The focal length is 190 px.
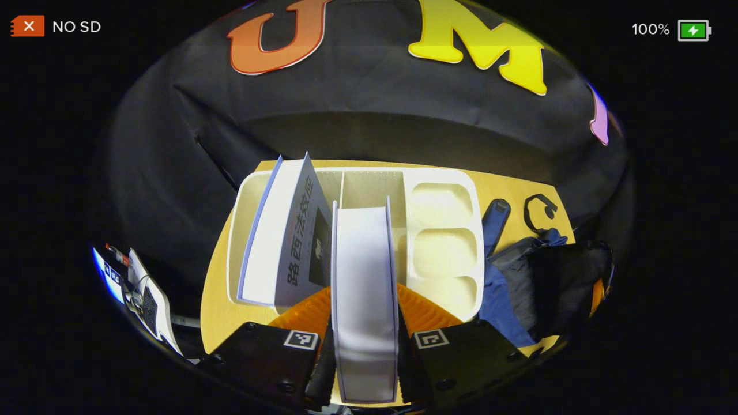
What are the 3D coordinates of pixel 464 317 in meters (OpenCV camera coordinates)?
(0.122, 0.153, 0.172)

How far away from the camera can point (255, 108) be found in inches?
14.80

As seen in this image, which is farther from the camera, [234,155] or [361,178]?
[234,155]

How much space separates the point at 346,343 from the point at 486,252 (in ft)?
1.24

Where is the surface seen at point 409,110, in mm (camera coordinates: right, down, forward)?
(101, -278, 381)

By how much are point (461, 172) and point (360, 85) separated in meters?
0.32

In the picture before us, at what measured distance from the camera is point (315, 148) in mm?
516

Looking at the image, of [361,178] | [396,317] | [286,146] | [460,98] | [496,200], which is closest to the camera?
[396,317]

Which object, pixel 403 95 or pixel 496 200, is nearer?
pixel 403 95

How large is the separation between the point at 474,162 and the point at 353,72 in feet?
1.46

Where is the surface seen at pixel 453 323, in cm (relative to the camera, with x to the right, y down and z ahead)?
(4.6, 6.9, 7.4)

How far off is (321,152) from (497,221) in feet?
1.79

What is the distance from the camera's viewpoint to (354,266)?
11.8 cm

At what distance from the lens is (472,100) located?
0.32m

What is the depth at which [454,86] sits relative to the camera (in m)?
0.30

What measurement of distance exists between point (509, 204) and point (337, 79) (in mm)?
586

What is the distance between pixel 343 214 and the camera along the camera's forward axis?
0.15 metres

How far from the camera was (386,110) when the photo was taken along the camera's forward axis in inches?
15.35

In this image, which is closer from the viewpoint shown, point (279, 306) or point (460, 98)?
point (279, 306)

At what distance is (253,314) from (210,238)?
605 mm

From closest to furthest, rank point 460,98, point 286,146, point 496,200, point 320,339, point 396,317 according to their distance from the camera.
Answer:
point 320,339
point 396,317
point 460,98
point 496,200
point 286,146

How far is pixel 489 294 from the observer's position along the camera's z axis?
0.873ft

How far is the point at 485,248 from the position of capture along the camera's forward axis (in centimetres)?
34.5
